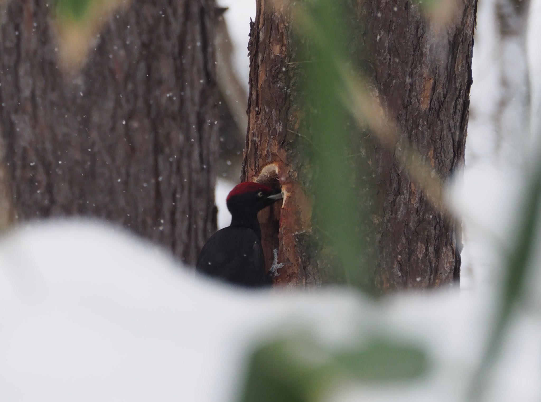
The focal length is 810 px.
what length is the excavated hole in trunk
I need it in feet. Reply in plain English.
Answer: 0.6 feet end to end.
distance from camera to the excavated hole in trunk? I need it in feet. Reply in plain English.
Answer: The camera is 5.0 feet from the excavated hole in trunk.
